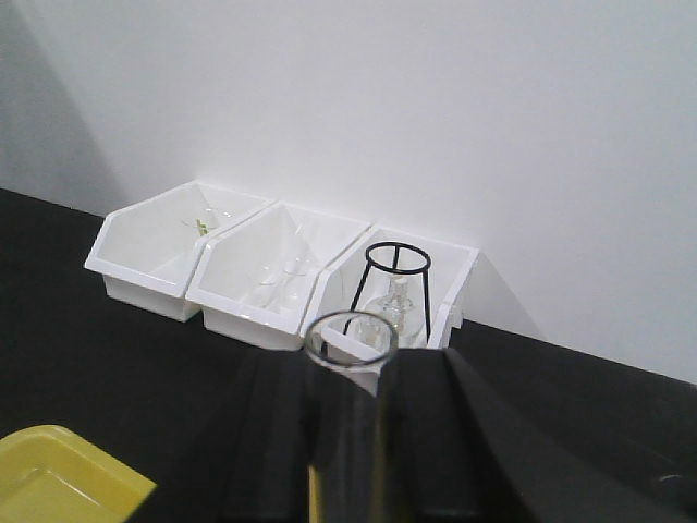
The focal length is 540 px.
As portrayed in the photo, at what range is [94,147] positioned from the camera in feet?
3.15

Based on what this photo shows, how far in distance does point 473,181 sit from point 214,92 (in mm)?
414

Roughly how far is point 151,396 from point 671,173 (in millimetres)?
637

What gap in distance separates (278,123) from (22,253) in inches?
17.97

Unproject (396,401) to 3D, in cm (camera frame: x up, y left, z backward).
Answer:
(-2.8, -0.9, -9.6)

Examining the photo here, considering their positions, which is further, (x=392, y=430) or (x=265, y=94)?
(x=265, y=94)

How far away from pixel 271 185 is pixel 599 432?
0.56m

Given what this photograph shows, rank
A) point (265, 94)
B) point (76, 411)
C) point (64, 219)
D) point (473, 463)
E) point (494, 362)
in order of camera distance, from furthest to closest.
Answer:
point (64, 219), point (265, 94), point (494, 362), point (76, 411), point (473, 463)

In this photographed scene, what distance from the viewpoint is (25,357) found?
2.048ft

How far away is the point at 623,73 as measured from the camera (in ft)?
2.00

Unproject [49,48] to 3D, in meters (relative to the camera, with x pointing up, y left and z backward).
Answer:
(0.335, 0.503, -0.915)

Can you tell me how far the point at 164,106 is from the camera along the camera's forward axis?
2.845 feet

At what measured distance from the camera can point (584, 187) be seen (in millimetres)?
668

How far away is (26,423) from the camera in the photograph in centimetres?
53.3

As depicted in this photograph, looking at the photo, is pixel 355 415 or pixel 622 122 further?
pixel 622 122

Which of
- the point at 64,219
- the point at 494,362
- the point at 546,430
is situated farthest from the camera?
the point at 64,219

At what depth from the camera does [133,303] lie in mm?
739

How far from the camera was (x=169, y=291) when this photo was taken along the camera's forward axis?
2.209 ft

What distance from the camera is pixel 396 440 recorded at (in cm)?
9.1

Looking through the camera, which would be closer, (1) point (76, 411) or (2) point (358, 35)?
(1) point (76, 411)

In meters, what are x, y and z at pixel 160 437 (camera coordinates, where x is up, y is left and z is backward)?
(-0.189, 0.183, -0.532)

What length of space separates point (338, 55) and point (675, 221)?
1.545 feet

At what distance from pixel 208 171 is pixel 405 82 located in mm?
363
